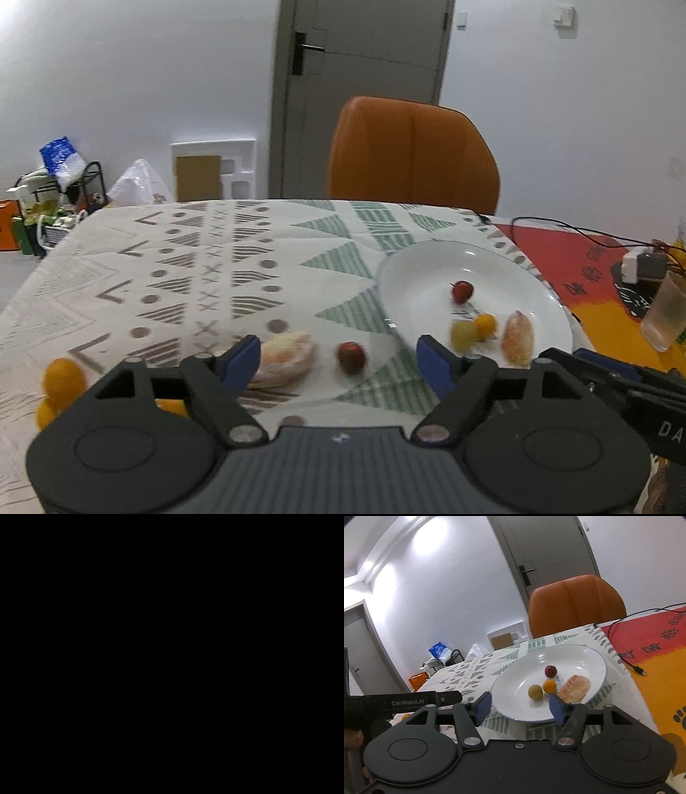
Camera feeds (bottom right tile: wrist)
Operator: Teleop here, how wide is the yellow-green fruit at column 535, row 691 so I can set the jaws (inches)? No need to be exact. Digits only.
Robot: 1
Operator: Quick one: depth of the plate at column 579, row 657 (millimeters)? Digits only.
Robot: 300
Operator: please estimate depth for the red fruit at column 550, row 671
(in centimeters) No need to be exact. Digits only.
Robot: 31
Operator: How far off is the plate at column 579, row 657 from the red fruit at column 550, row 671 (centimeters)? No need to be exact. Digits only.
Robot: 6
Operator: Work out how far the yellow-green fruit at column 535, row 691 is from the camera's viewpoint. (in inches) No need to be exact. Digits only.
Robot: 10
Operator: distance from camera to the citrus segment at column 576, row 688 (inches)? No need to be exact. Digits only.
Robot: 9
